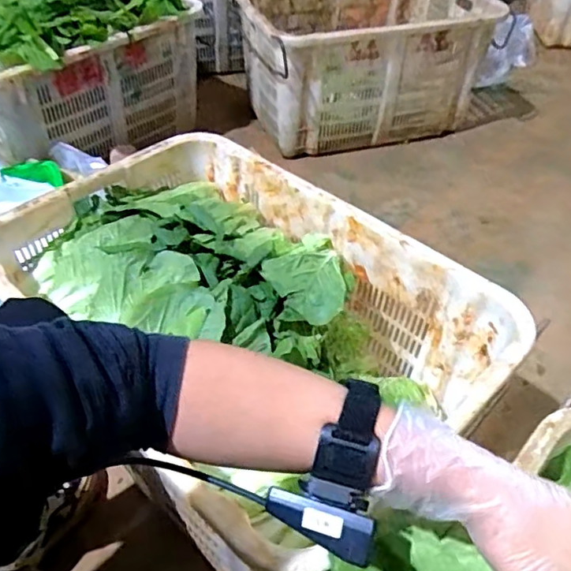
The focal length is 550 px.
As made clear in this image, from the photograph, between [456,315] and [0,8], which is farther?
[0,8]

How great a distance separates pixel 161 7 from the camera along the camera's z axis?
141.3 cm

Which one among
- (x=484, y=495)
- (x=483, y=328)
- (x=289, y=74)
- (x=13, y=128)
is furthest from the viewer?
(x=289, y=74)

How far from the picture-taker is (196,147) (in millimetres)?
1002

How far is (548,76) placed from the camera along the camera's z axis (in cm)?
214.0

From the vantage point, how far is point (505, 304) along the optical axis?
2.384ft

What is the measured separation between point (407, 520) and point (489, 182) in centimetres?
138.7

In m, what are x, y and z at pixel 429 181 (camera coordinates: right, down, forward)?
(0.407, -0.295, 1.605)

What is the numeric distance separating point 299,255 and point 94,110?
0.90 meters

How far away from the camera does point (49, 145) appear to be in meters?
1.29

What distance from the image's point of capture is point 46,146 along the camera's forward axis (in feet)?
4.22

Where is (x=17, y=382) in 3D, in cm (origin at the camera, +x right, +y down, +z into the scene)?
(-13.3, 4.9, 26.8)

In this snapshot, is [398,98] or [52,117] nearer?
[52,117]

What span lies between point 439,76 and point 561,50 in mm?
1045

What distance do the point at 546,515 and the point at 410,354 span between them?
604mm

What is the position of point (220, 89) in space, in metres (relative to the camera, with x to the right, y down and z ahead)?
(-0.207, -0.614, 1.756)

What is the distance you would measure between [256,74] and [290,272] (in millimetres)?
1067

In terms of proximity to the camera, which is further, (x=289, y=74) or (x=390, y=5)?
(x=390, y=5)

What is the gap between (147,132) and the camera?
1559 millimetres

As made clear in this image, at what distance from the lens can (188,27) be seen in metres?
1.50

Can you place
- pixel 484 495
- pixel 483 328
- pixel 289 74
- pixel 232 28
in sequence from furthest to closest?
pixel 232 28, pixel 289 74, pixel 483 328, pixel 484 495

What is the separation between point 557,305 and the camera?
1257 mm

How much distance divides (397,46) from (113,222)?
38.41 inches
